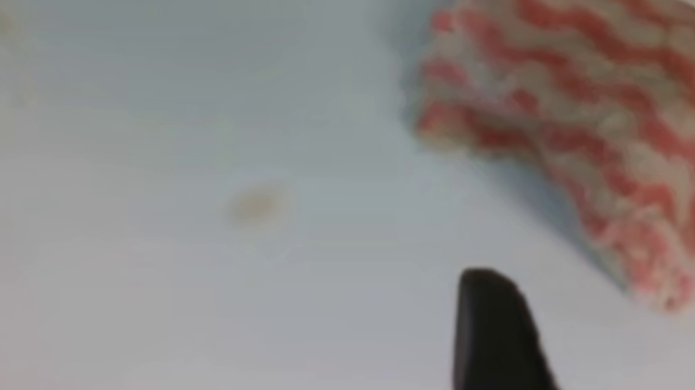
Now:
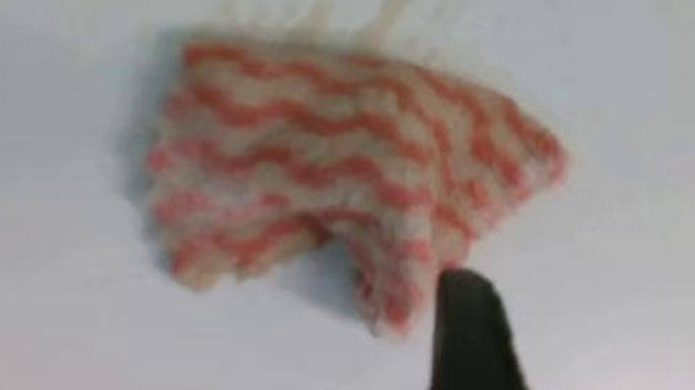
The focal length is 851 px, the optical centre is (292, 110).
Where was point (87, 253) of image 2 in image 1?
[358, 211]
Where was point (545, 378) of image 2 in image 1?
out of view
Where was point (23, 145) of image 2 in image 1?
[308, 110]
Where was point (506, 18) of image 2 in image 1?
out of view
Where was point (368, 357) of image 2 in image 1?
[632, 348]
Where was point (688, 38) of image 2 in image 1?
out of view
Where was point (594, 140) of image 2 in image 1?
out of view
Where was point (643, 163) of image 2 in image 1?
out of view
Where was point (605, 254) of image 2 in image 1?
out of view
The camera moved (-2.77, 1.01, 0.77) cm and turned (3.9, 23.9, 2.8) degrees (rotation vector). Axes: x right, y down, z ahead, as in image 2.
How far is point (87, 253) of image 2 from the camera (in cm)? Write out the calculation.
Match in image 1: (358, 211)
Lens distortion: small
Without the rotation = (358, 211) rotated by (-3.9, -23.9, -2.8) degrees = (-3, 284)
Disparity in x = -3 - 87 = -90 px
Pixels from centre = -3 - 292 = -295 px
Depth = (focal length * move right - pixels from centre * move ahead) / disparity = (851 * (-2.77) - (-295) * 0.77) / (-90) = (-2357.27 - (-227.15)) / (-90) = -2130.12 / (-90) = 23.7 cm
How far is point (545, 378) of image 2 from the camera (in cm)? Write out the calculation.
Match in image 1: out of view, so can't triangulate
Depth ≈ 25.1 cm
